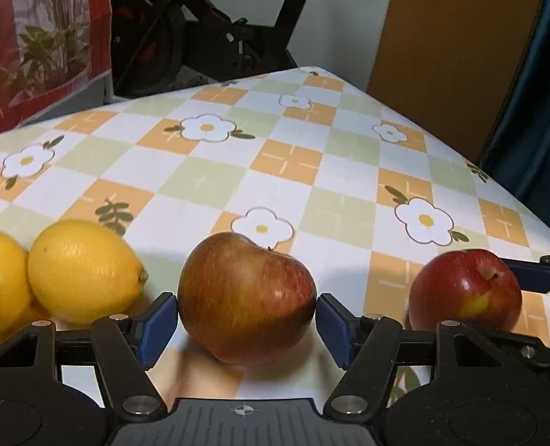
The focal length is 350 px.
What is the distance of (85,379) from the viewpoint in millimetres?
152

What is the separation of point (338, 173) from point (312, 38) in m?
1.12

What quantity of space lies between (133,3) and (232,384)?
49.77 inches

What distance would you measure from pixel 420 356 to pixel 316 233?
6.41 inches

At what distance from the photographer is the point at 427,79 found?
66.9cm

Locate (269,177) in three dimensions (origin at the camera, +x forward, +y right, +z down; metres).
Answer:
(0.292, -0.005, -0.038)

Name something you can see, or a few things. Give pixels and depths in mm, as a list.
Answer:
- brownish-red apple (246, 300): 135 mm

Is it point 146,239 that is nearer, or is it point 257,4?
point 146,239

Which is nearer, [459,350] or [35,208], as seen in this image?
[459,350]

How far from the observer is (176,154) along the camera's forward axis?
0.30 m

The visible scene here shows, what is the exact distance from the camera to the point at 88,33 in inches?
35.61

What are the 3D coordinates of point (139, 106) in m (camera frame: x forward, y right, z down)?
(0.362, -0.150, -0.132)

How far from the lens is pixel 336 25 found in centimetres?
115.5

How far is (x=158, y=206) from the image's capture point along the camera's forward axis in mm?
252

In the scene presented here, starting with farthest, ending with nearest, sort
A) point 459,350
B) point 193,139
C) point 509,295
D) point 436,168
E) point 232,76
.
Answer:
1. point 232,76
2. point 436,168
3. point 193,139
4. point 509,295
5. point 459,350

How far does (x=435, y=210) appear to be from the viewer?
29.4 cm

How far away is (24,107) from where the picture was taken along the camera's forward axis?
784 mm

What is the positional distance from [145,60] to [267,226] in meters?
1.16
